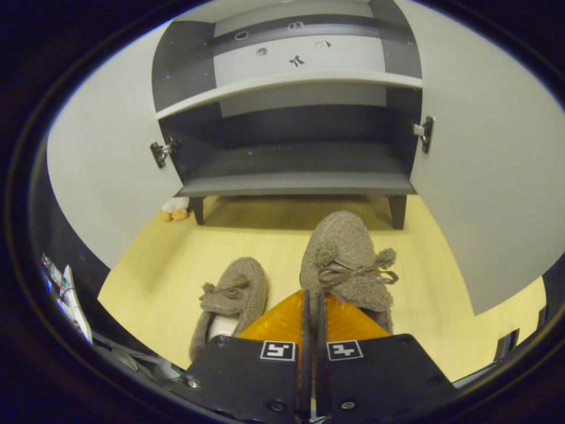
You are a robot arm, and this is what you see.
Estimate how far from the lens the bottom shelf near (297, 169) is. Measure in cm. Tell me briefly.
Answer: The camera is separated from the bottom shelf near (297, 169) by 33.3 cm.
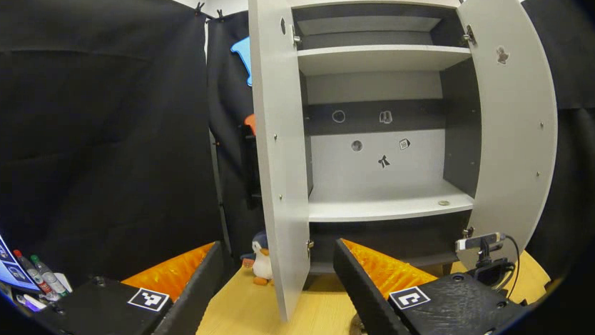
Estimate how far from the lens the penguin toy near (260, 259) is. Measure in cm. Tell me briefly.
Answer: The camera is separated from the penguin toy near (260, 259) by 73.4 cm.
